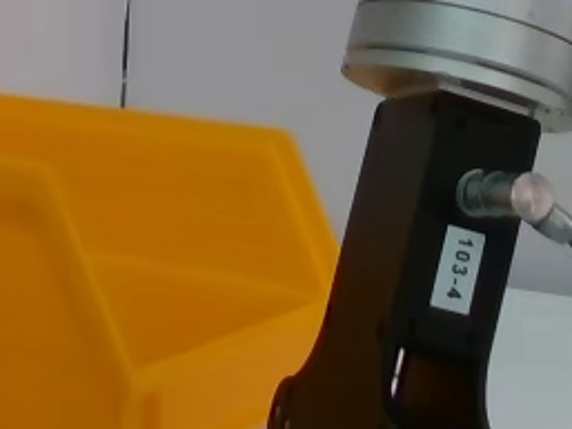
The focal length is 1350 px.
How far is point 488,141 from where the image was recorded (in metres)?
0.306

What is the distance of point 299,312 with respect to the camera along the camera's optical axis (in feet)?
1.625

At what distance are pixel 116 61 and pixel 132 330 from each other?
385 mm

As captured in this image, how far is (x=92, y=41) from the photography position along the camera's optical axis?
88.2cm

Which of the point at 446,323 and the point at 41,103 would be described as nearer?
the point at 446,323

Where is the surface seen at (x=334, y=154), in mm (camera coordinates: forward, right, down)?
(873, 31, -39)

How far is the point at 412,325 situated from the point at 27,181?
0.159 metres

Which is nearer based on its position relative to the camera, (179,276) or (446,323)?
(446,323)

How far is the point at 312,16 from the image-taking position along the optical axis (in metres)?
0.864

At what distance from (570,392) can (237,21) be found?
1.223 feet

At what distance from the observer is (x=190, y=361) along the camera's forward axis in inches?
17.16

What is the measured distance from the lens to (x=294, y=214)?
1.710ft

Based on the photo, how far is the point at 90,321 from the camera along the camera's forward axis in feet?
1.361

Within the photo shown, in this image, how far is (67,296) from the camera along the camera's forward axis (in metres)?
0.419

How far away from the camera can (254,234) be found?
1.740 feet

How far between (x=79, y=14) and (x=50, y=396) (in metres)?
0.473

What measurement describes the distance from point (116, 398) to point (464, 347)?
0.144 metres

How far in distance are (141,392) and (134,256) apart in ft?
0.500

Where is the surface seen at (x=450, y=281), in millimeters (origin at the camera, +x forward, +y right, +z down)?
(305, 37, 15)

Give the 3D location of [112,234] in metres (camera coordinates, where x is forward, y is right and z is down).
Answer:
(0.565, -0.070, 0.008)
